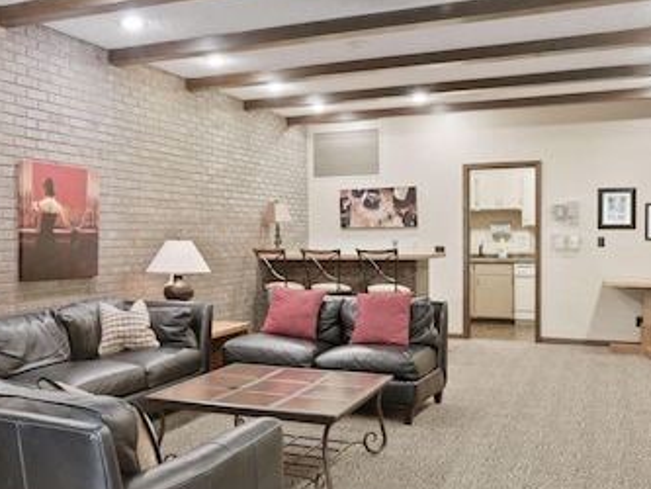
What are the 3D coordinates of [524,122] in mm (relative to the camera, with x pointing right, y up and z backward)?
(2361, 1466, -8960)

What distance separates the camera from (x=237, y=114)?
26.5 feet

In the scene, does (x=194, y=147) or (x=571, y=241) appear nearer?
(x=194, y=147)

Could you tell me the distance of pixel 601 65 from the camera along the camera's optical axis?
22.8 ft

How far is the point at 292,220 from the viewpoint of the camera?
8872mm

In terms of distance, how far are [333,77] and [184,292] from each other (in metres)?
2.44

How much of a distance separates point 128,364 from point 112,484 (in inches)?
118

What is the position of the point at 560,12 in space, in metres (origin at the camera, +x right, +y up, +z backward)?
(1.57, 1.57, -5.09)

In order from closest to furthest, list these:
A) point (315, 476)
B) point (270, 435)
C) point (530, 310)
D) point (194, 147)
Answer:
point (270, 435) < point (315, 476) < point (194, 147) < point (530, 310)

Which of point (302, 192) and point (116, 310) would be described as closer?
point (116, 310)

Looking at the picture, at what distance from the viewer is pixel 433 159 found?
9329mm

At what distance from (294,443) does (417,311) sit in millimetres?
1576

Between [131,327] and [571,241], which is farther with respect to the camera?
[571,241]

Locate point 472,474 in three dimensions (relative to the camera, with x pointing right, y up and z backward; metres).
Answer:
(0.79, -1.25, -4.07)

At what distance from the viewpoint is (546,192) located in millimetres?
8871

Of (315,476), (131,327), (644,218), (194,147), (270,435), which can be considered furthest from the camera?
(644,218)

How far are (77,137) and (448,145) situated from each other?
16.7 feet

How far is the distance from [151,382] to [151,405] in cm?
17

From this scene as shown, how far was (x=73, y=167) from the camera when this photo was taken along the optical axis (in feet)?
17.9

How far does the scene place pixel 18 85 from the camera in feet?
16.3

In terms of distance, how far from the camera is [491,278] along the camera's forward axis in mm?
10592

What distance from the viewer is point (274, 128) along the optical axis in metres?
8.90

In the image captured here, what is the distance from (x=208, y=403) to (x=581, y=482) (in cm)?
201
